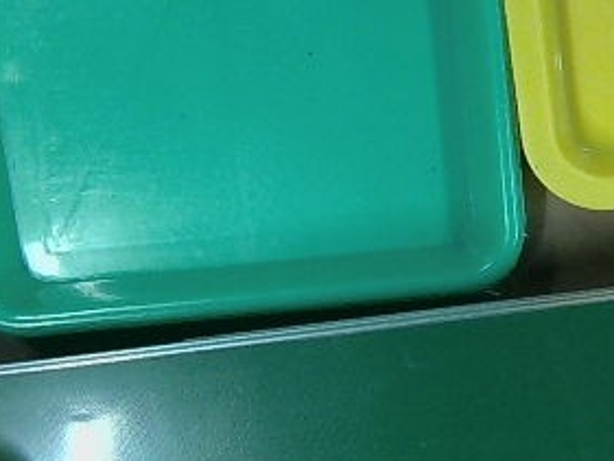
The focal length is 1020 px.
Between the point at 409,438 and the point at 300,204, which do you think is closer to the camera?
the point at 409,438

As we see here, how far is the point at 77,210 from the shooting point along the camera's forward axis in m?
0.49

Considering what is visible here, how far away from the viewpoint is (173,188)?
481mm

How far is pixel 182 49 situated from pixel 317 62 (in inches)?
2.38

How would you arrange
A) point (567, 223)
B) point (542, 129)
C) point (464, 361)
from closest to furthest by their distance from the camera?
point (464, 361) → point (542, 129) → point (567, 223)

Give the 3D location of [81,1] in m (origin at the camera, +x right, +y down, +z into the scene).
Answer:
(-0.098, -0.100, 0.477)

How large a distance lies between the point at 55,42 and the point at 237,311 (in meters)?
0.14

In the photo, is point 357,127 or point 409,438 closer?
point 409,438

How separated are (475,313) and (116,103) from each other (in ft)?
0.63

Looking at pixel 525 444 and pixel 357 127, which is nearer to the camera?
pixel 525 444

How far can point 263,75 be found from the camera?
0.47 m

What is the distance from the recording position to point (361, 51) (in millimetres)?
464

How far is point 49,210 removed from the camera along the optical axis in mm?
489

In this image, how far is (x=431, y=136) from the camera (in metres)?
0.47

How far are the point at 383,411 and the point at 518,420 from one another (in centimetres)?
5.6

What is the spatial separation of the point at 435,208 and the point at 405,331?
8.2cm

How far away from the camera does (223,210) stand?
0.48 metres

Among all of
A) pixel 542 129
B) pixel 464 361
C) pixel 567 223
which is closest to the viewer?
pixel 464 361

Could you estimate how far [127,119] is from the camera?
480 mm

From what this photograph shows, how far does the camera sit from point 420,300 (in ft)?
1.50

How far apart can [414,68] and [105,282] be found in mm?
172

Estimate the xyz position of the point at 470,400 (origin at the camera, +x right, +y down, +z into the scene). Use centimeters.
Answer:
(6.6, 6.9, 40.6)

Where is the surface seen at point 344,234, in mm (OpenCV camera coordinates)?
(17, 2, 474)
